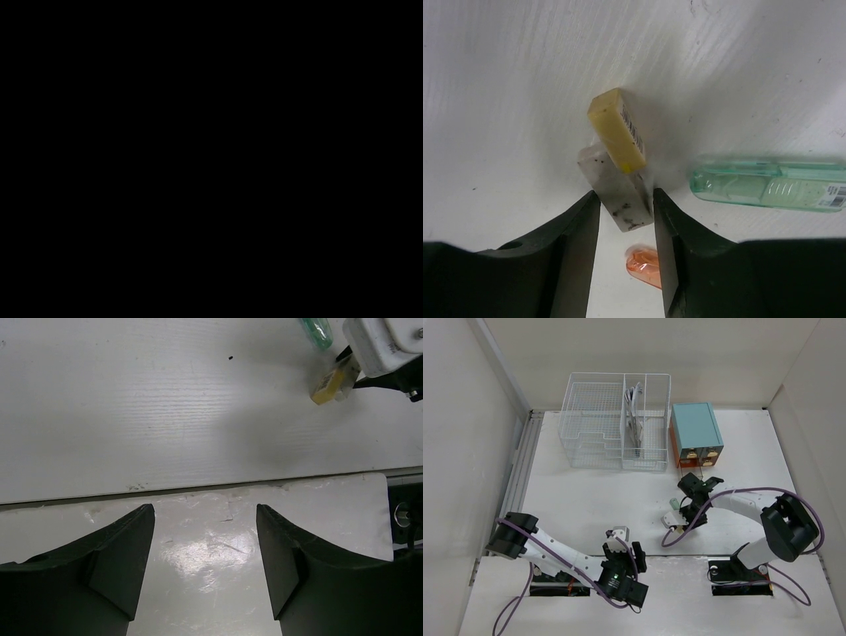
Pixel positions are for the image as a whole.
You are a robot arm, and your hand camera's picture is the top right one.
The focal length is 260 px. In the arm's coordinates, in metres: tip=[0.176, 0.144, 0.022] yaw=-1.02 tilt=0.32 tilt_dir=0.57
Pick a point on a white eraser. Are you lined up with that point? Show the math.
White eraser: at (614, 192)
Where the gripper would land: (626, 194)
Error right in the image ~ -0.005 m
Error up in the image ~ 0.011 m
Image right, in the arm's axes = (cos(yaw), sin(yaw)) = (cos(-1.02), sin(-1.02)) = (0.523, -0.852)
Image up, in the arm's axes = (-sin(yaw), cos(yaw)) = (0.852, 0.523)
Move = error right * image right + error up * image up = -0.005 * (0.523, -0.852) + 0.011 * (0.852, 0.523) = (0.007, 0.010) m
Target = tip + move = (0.176, 0.144) + (0.007, 0.010) = (0.183, 0.154) m
Length of the move = sqrt(0.007**2 + 0.010**2) = 0.012 m
Lined up (within 0.02 m)? 0.012 < 0.02, so yes
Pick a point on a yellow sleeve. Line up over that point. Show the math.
Yellow sleeve: at (617, 129)
Where the gripper would land: (626, 194)
Error right in the image ~ -0.001 m
Error up in the image ~ 0.050 m
Image right, in the arm's axes = (cos(yaw), sin(yaw)) = (cos(-1.02), sin(-1.02)) = (0.523, -0.852)
Image up, in the arm's axes = (-sin(yaw), cos(yaw)) = (0.852, 0.523)
Move = error right * image right + error up * image up = -0.001 * (0.523, -0.852) + 0.050 * (0.852, 0.523) = (0.042, 0.027) m
Target = tip + move = (0.176, 0.144) + (0.042, 0.027) = (0.218, 0.171) m
Length of the move = sqrt(0.042**2 + 0.027**2) = 0.050 m
Lined up to begin with (within 0.02 m)? 0.050 >= 0.02, so no
